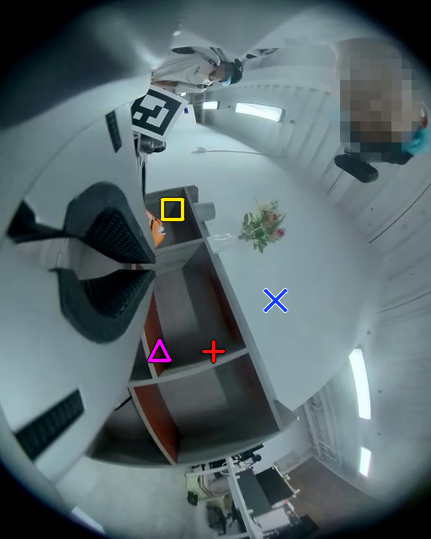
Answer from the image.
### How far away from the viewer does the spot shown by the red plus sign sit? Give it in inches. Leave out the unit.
13.1

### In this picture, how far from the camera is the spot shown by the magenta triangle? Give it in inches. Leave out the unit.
11.2

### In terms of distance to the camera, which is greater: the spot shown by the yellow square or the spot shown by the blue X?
spot shown by the yellow square

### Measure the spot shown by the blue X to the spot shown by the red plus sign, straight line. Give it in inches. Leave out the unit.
11.6

